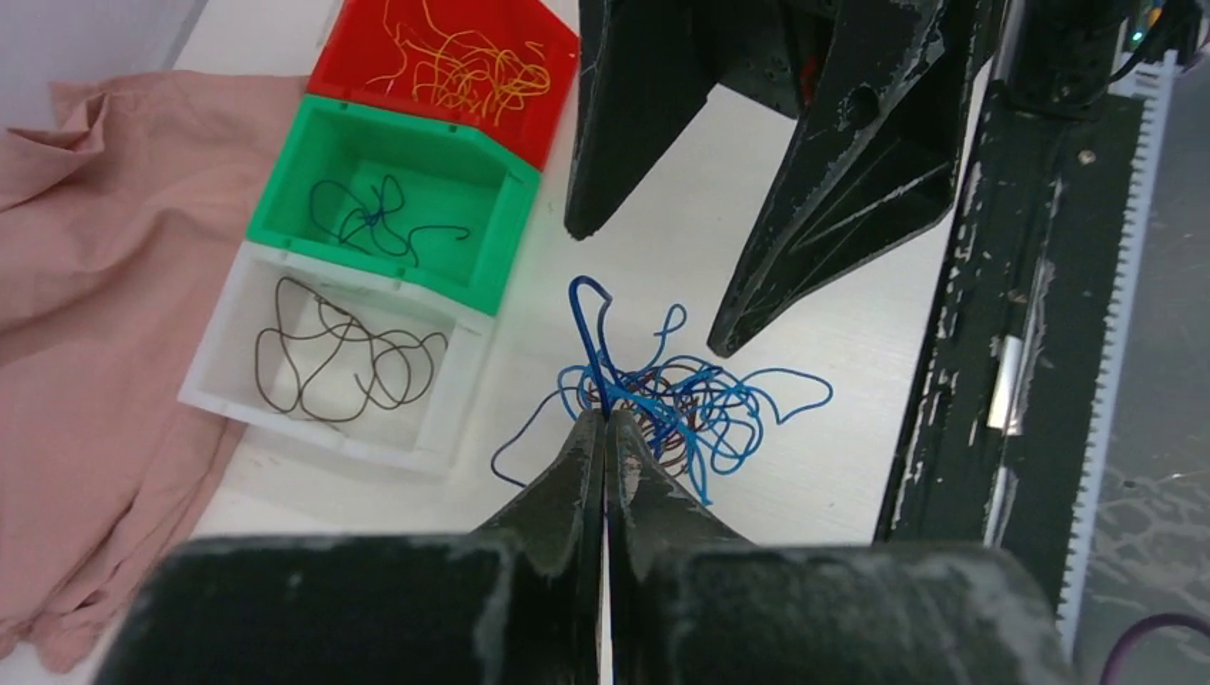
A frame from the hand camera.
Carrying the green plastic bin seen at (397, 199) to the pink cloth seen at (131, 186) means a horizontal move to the left in the frame.
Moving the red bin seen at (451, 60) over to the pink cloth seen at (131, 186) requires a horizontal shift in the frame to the left.
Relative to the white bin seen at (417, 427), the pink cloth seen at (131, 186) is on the left in the image.
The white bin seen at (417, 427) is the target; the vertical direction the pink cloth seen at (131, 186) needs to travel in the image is down.
